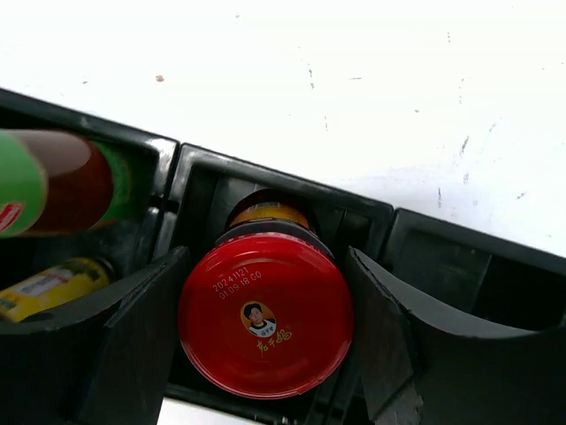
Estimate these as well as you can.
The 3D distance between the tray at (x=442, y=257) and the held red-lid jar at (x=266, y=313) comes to 19.7 centimetres.
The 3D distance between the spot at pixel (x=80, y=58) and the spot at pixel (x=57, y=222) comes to 16.3 centimetres.
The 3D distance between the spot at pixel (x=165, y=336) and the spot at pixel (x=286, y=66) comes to 21.1 centimetres.
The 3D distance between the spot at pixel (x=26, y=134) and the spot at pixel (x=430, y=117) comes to 25.0 centimetres.
